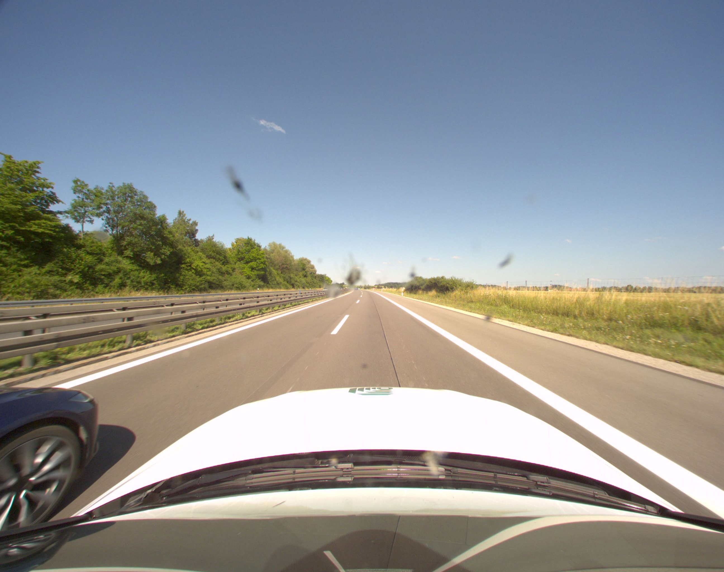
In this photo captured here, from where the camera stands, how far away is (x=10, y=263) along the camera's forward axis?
62.8ft

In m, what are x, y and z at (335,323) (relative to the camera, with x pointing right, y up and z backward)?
(-1.36, -1.63, -11.50)

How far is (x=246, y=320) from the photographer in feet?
41.5

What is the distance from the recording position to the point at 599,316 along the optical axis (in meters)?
10.1

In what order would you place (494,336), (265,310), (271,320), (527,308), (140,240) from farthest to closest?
(140,240) > (265,310) > (527,308) > (271,320) > (494,336)

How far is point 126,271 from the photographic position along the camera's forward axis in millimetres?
27932

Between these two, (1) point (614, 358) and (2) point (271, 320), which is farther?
(2) point (271, 320)

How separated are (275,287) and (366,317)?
61259 mm

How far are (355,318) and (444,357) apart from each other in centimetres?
780

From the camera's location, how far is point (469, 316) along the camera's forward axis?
44.2 ft

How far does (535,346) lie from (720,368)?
2.90 metres

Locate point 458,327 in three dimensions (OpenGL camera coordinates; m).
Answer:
(3.33, -1.56, -9.90)

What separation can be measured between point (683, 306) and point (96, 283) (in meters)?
37.6

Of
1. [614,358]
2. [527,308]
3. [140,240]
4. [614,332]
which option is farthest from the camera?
[140,240]

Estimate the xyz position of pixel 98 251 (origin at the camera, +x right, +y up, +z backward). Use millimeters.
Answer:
(-25353, 3098, -25582)

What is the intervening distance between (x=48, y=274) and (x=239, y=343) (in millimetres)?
25456

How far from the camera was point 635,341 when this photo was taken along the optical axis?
6716mm

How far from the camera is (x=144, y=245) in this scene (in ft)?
95.6

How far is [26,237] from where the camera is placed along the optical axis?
20.6 m

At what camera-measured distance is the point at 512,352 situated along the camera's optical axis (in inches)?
243

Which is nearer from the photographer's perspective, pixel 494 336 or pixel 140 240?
pixel 494 336

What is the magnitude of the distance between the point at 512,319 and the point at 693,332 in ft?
18.2
